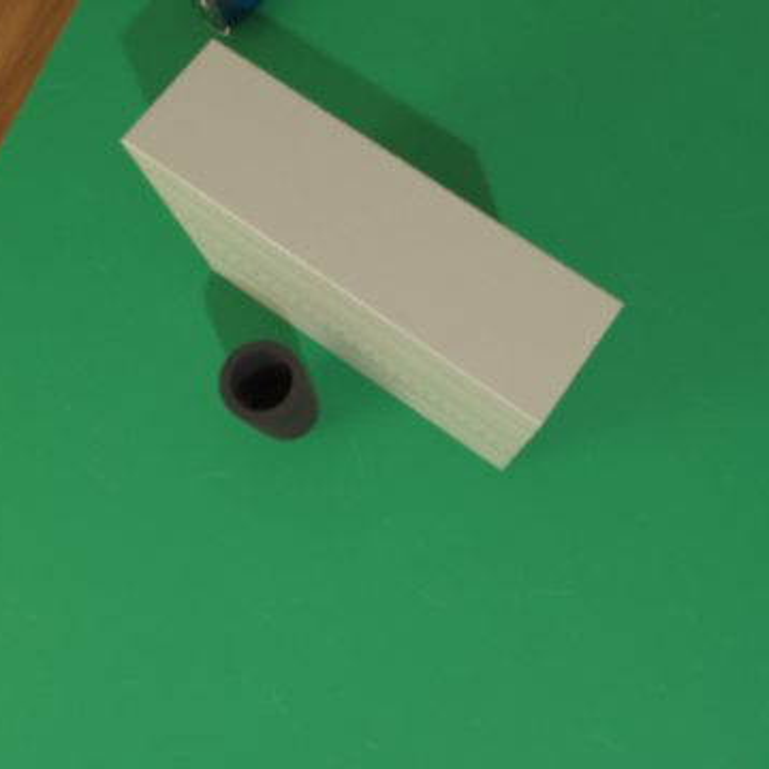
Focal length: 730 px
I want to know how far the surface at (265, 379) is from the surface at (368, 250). 11.3 cm.
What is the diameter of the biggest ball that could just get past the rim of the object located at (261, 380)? 2.5 cm.
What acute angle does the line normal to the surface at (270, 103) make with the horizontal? 90°.
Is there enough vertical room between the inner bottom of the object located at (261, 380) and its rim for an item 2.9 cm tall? Yep.
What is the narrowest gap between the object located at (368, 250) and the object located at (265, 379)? 1.8 cm.
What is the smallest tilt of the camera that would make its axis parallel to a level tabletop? 76°.
